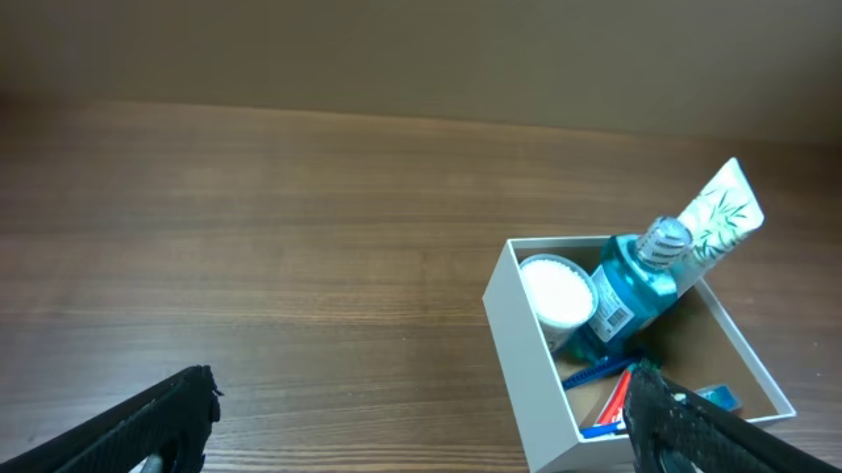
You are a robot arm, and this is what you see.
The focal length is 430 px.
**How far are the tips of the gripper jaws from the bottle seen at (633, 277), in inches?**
12.8 inches

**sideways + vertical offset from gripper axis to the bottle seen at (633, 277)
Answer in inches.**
7.1 inches right, 4.7 inches down

